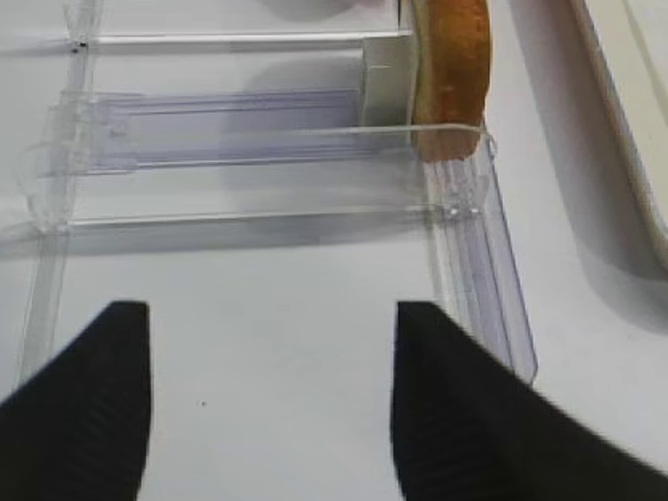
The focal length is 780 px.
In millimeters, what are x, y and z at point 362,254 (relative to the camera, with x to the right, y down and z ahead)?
(11, 1, 318)

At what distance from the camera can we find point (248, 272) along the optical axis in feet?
1.02

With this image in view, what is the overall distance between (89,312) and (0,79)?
13.5 cm

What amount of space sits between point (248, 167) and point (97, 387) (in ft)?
0.83

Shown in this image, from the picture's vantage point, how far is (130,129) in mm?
346

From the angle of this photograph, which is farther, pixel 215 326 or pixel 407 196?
pixel 407 196

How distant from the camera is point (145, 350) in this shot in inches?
4.47

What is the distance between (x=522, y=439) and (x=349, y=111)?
0.28m

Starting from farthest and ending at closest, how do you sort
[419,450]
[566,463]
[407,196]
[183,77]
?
1. [183,77]
2. [407,196]
3. [419,450]
4. [566,463]

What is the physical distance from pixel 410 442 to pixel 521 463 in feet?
0.12

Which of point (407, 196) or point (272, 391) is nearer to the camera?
point (272, 391)

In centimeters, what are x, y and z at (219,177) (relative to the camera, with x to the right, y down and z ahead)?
(-4.9, -3.1, 33.4)

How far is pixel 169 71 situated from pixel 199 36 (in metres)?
0.03

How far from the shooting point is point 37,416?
82 millimetres

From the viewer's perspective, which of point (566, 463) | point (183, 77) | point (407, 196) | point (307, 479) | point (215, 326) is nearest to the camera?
point (566, 463)

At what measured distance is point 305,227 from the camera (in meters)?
0.32

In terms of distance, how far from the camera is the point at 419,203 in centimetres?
32.9

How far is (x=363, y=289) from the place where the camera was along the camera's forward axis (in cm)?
31.0

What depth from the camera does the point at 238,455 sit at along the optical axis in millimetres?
278

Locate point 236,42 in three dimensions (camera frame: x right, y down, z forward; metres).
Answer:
(-0.047, -0.101, 0.372)

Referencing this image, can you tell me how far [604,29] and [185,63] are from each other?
0.20 metres

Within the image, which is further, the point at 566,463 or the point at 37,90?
the point at 37,90

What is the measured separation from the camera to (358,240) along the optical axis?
0.32 meters
